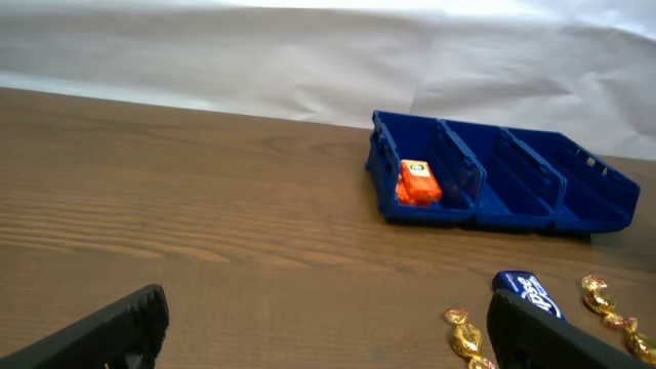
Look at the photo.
<question>Measured only along the gripper's pointing direction, how far away from the fingertips is the gold-wrapped candy located at 467,336?</question>
<answer>12.7 cm</answer>
<question>Compute the x-y correction (tool frame, no approach) needed to point the gripper at the gold-wrapped candy located at 467,336.</question>
<answer>12.1 cm right; 16.6 cm down</answer>
